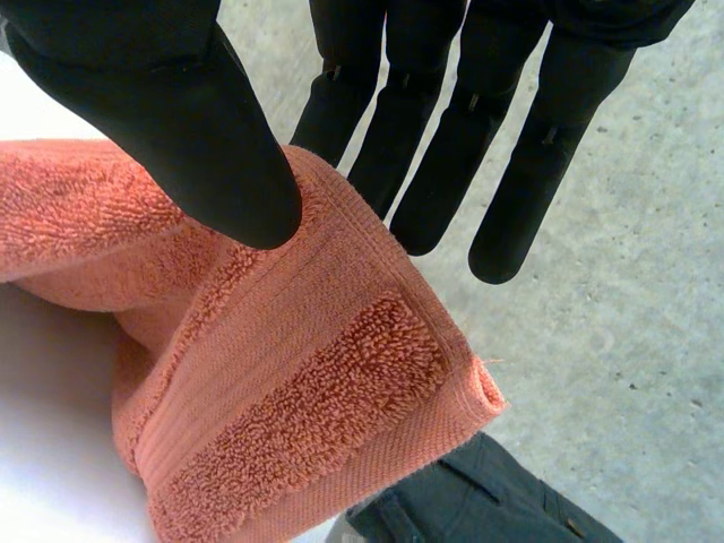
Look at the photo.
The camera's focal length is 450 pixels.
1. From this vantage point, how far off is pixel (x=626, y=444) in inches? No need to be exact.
24
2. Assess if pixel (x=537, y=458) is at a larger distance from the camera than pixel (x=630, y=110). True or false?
true
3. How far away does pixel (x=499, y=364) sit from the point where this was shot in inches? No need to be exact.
25
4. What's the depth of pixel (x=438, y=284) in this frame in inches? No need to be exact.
26
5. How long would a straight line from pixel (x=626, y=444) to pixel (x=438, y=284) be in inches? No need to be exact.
13
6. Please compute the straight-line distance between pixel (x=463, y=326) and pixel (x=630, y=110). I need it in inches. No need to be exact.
14
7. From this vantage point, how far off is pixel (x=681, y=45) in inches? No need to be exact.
20
